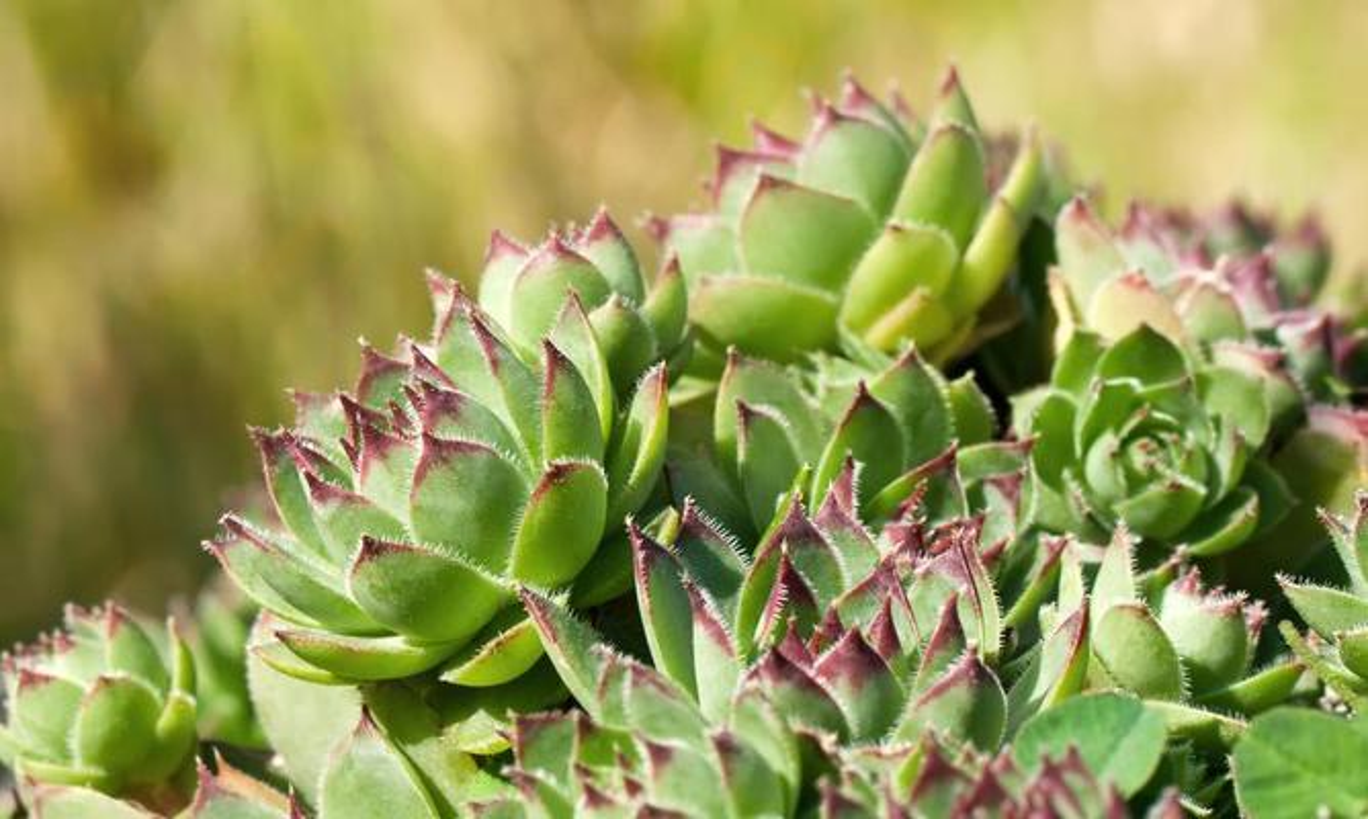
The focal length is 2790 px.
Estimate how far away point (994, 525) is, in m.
0.296
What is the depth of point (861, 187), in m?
0.324
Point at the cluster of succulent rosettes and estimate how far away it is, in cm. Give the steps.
Position in the image: (445, 498)
Endpoints: (261, 650), (662, 367)
Size in pixels = sqrt((662 - 261)**2 + (650 - 367)**2) = 491 px
Actual size ~ 4.8 cm
Depth = focal length * actual size / size in pixels = 2790 * 4.8 / 491 = 27.3 cm
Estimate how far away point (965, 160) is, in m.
0.322
